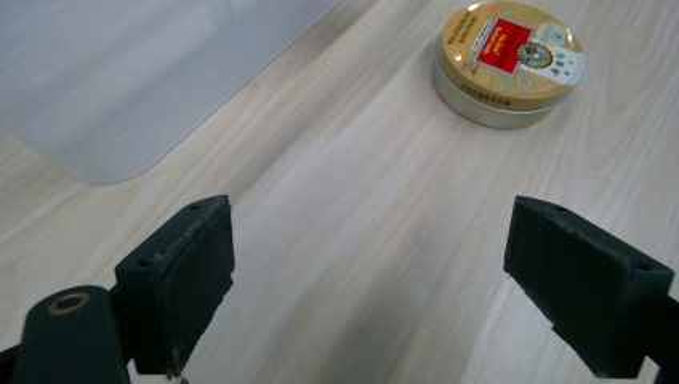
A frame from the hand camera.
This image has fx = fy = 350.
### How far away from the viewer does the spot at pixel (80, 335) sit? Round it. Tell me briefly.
It's roughly 0.05 metres from the lens.

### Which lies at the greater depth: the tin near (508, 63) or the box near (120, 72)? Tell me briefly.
That would be the box.

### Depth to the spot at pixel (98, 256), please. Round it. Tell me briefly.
It's 0.14 metres away.

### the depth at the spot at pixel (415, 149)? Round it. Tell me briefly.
I'd say 0.17 metres.

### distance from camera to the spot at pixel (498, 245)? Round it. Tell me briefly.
Roughly 0.15 metres.

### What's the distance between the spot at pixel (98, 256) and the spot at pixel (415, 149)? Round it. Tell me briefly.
0.15 metres or so.

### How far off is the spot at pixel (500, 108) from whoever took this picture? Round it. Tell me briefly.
Somewhere near 0.16 metres.

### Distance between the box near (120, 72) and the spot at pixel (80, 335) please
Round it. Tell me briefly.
Estimated: 0.18 metres.

